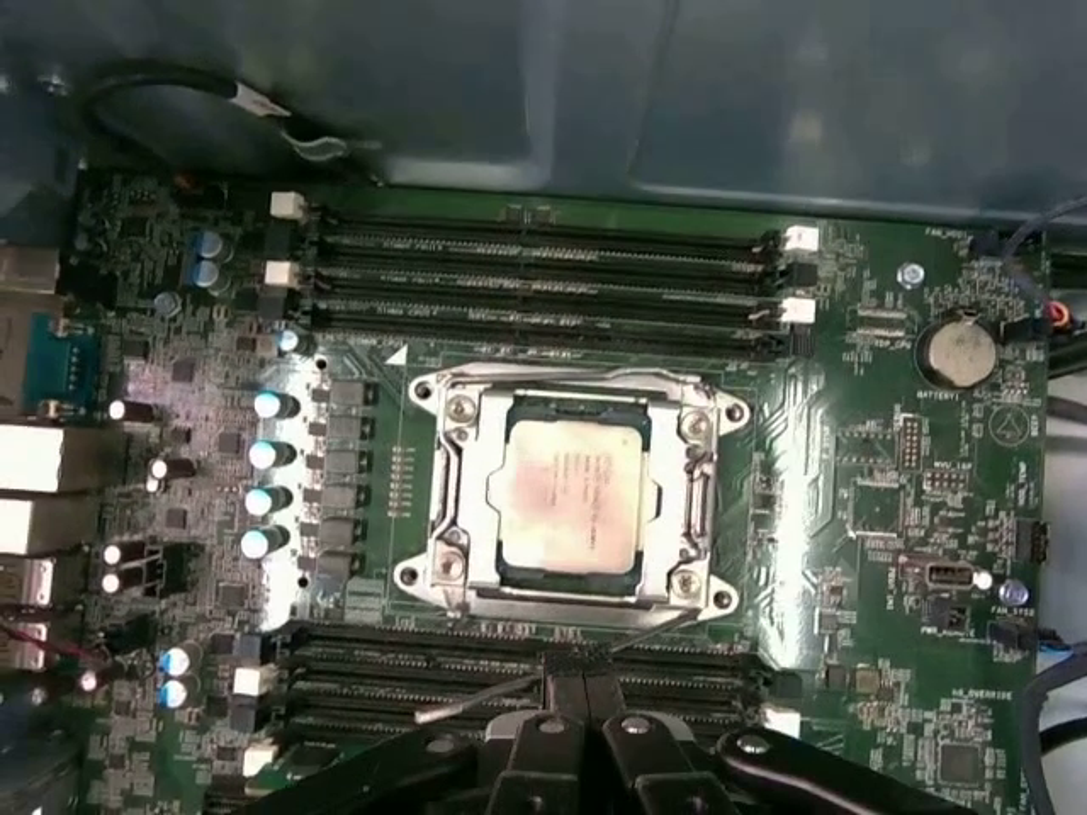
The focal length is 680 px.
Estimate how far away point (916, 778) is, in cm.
19.9
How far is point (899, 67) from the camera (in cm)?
13.3
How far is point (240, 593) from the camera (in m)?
0.201
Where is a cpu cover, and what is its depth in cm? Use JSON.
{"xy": [675, 496], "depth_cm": 19.6}
